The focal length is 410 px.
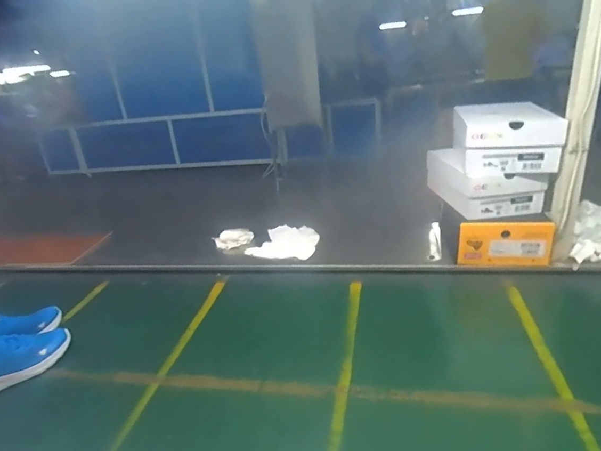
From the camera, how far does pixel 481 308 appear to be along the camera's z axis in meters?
0.94

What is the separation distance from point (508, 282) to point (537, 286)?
2.81 inches

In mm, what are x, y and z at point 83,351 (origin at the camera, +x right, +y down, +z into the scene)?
(-478, 279, 908)

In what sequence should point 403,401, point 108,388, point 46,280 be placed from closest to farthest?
point 403,401
point 108,388
point 46,280

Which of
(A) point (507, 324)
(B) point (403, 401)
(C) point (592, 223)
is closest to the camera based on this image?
(B) point (403, 401)

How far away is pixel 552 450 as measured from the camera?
551mm

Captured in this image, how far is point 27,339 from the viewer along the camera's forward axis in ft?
2.75

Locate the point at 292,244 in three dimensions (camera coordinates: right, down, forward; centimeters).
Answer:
(-2.3, 5.6, 118.0)

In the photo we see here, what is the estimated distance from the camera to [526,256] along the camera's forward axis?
951mm

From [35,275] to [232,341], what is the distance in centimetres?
67.0

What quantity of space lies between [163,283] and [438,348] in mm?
720

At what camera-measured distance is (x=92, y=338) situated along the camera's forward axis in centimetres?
95.4

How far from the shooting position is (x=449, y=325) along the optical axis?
955mm

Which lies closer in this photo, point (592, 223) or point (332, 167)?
point (592, 223)

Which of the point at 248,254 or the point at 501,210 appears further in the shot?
the point at 248,254

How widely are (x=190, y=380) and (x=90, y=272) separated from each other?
65.1 cm

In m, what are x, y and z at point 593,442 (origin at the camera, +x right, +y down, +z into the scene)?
(0.403, 0.299, 0.571)

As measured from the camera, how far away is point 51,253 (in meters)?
1.26

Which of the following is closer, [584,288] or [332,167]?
[584,288]

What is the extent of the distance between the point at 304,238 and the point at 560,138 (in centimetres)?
65.5

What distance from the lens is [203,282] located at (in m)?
1.08

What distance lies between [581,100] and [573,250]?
33.8 centimetres

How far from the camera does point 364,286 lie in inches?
39.02
